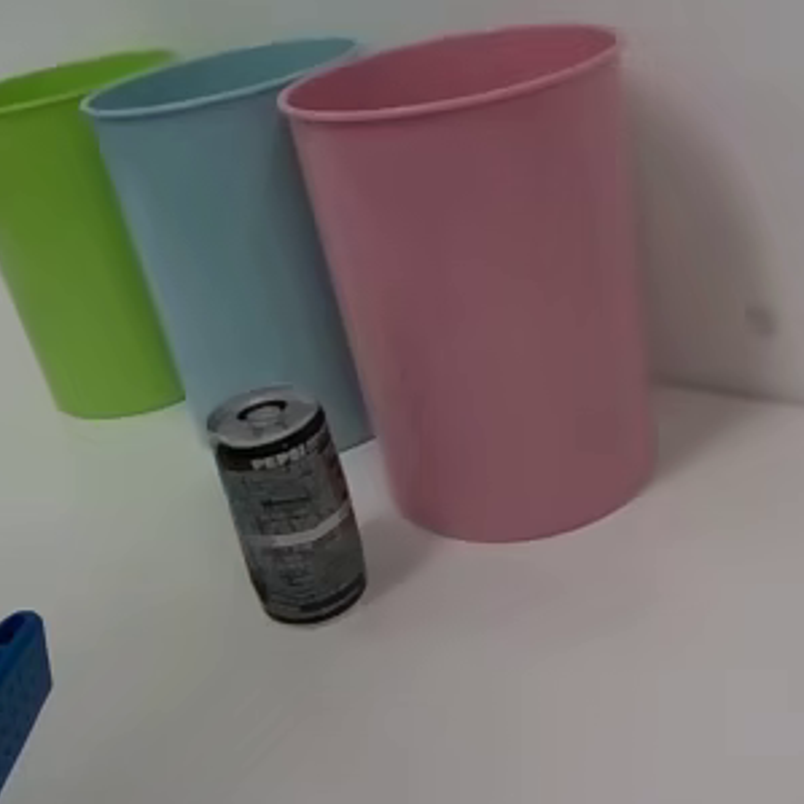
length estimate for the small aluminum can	0.11 meters
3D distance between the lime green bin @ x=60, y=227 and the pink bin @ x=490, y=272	0.34 meters
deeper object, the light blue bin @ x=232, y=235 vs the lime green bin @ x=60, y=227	the lime green bin
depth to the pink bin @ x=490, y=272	0.46 meters
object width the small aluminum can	0.05 meters
